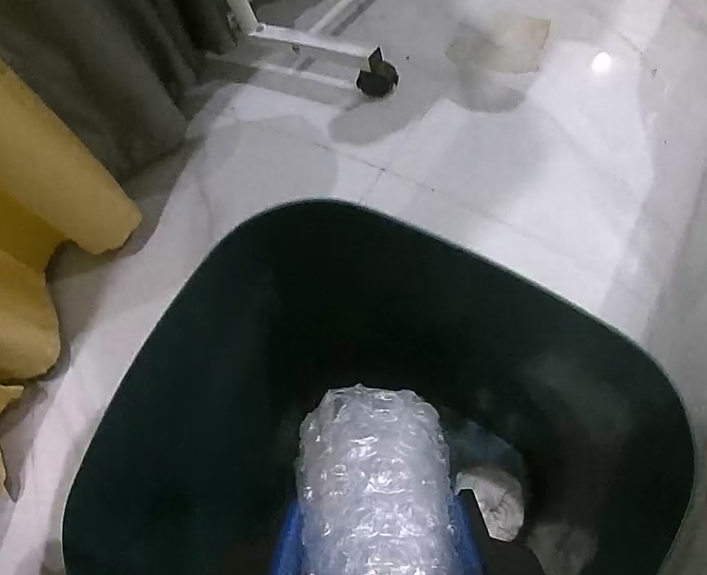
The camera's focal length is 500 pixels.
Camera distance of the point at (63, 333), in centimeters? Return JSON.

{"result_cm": 57.3}

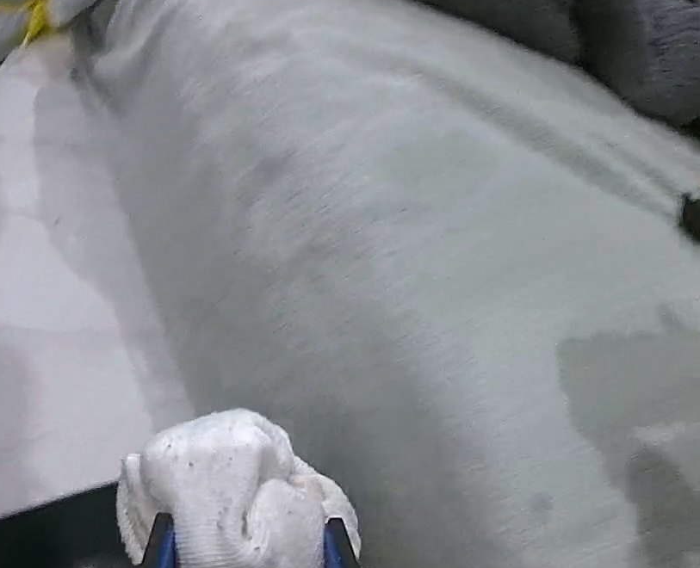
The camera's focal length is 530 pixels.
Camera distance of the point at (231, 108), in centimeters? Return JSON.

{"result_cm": 31.3}

